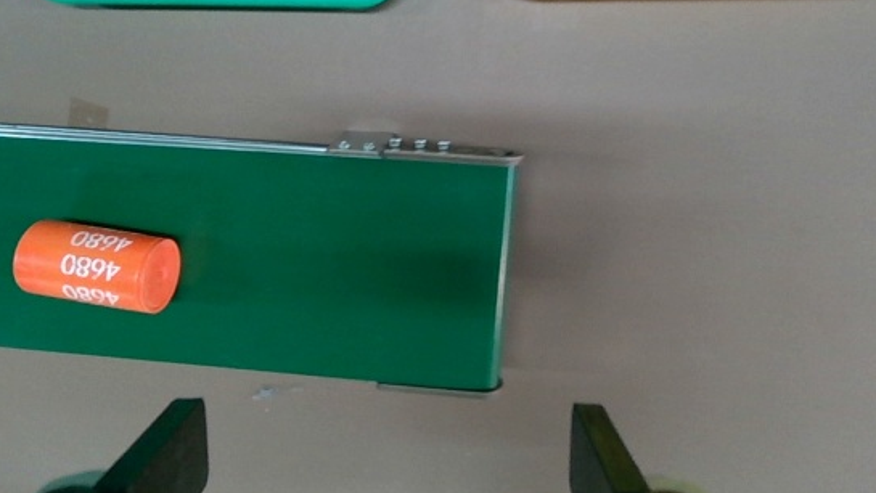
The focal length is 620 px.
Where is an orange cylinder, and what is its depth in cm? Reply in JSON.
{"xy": [66, 260], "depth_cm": 36.3}
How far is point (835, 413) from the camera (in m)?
0.46
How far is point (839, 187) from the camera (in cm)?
41.4
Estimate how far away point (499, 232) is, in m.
0.38
